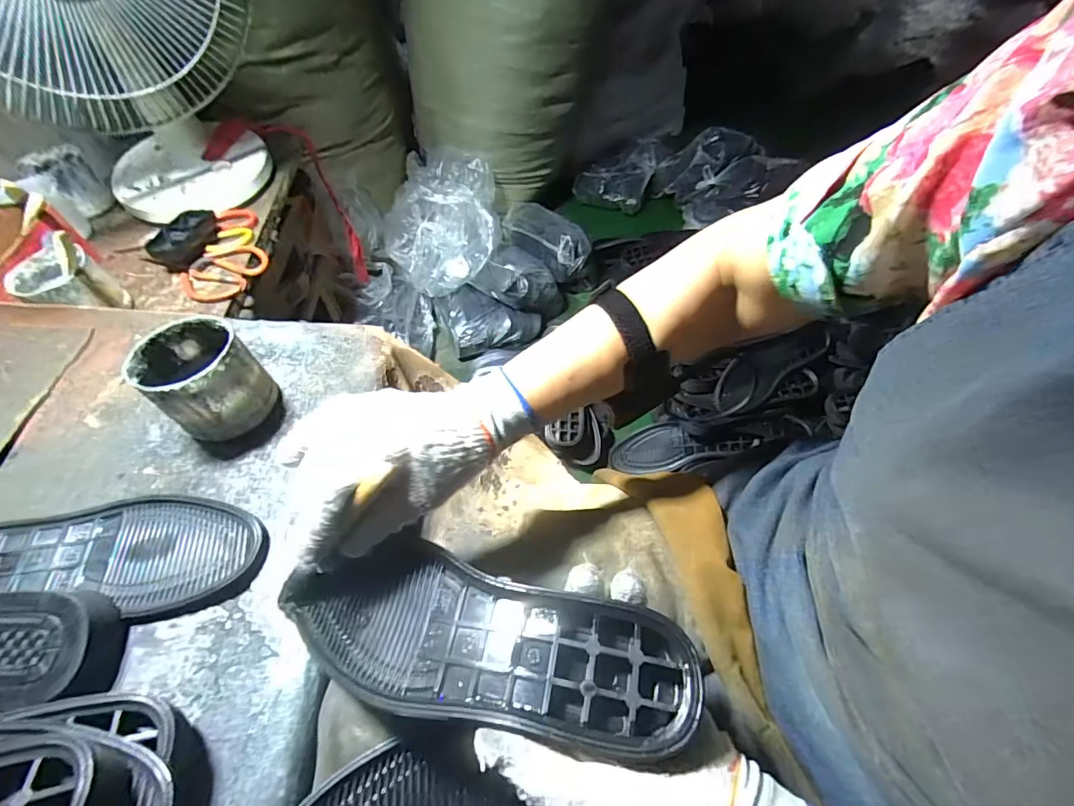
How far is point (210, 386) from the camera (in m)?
0.40
